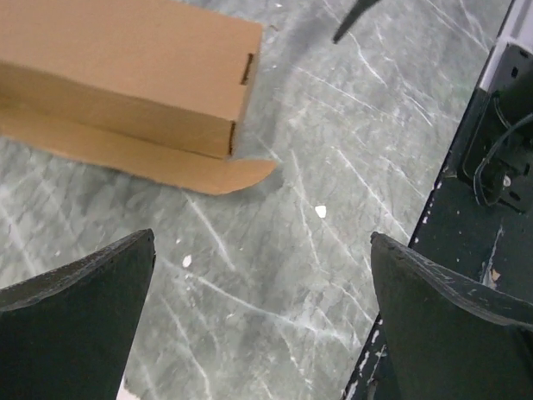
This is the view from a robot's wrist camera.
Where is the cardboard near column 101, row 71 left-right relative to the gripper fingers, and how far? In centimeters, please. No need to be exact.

left 11 centimeters

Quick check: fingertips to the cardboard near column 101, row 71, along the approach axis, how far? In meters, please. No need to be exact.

0.13 meters

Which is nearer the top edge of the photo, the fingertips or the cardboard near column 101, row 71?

the cardboard near column 101, row 71

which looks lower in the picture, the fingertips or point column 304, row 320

point column 304, row 320

